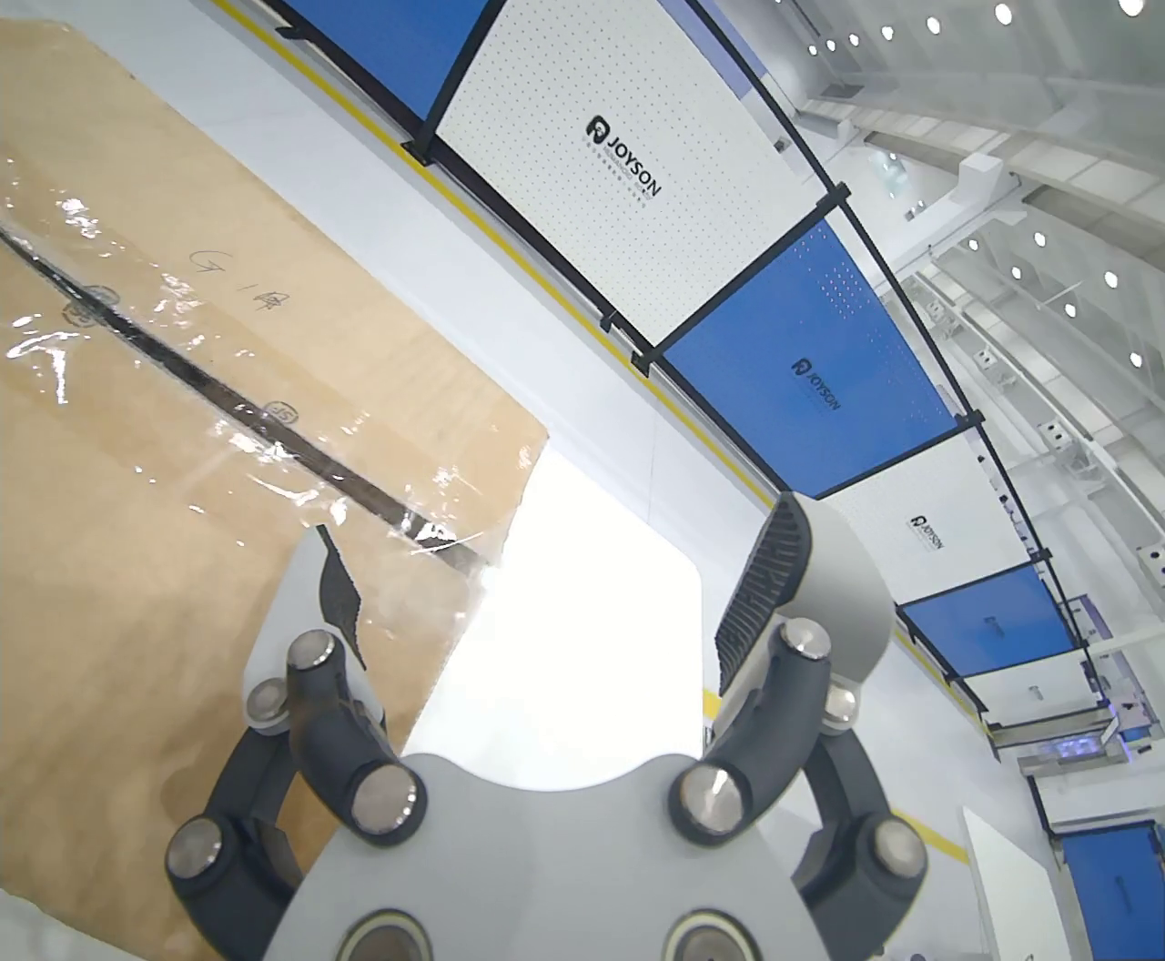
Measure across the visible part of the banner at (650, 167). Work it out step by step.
Real size ~ 148.4 cm
Opposite edges: (497, 18), (748, 263)
Apparent size = sqrt((748 - 497)**2 + (263 - 18)**2) = 351 px
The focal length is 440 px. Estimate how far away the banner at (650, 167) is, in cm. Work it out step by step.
Distance from the camera = focal length * real size / apparent size = 440 * 148.4 / 351 = 186.0 cm
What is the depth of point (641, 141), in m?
1.83
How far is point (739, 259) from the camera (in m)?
2.05
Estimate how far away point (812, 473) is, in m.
2.75
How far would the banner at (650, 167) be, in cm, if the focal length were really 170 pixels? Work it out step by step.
Distance from the camera = focal length * real size / apparent size = 170 * 148.4 / 351 = 71.9 cm
